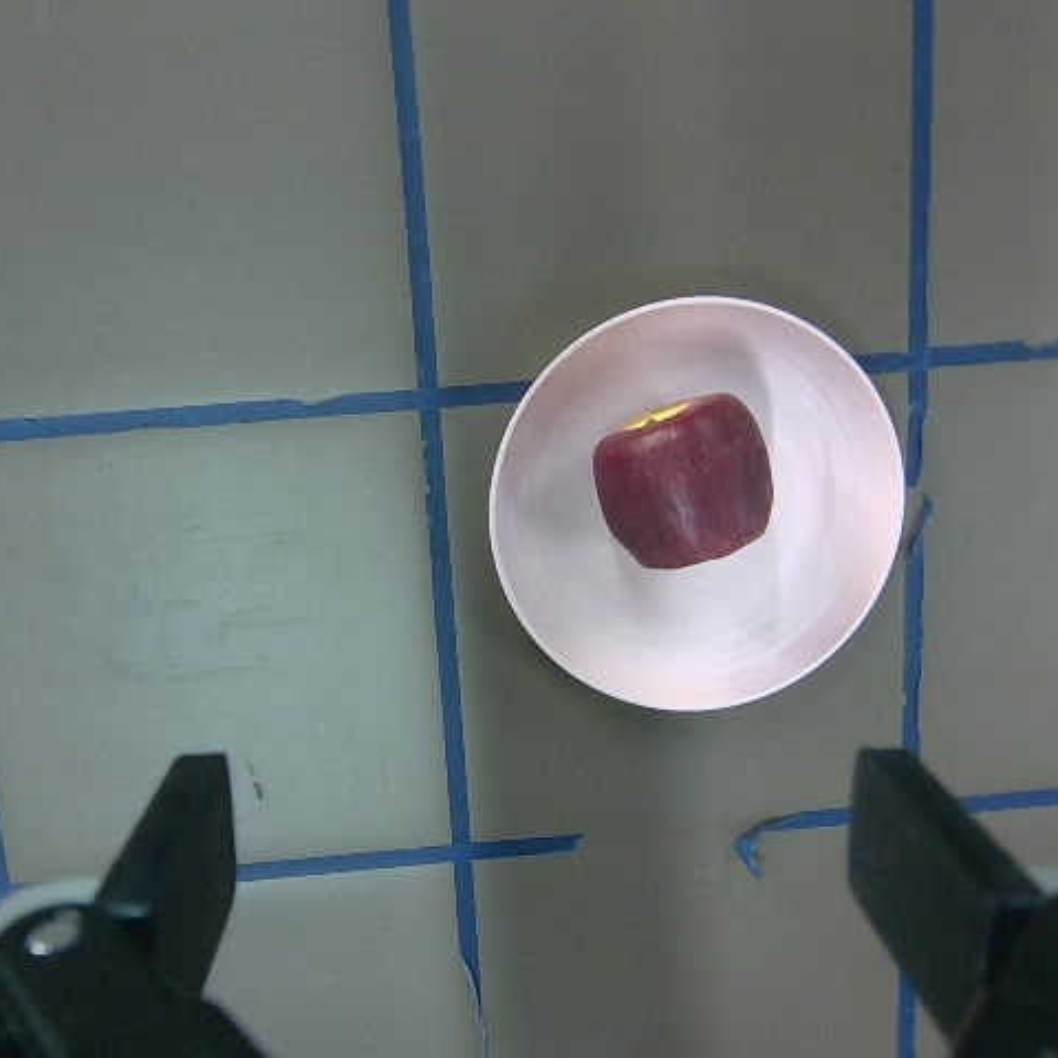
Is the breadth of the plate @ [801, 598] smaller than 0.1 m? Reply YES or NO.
NO.
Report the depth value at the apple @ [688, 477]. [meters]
It's 0.424 m away.
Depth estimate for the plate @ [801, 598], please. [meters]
About 0.513 m.
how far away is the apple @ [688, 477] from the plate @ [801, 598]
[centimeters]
Roughly 12.9 cm.
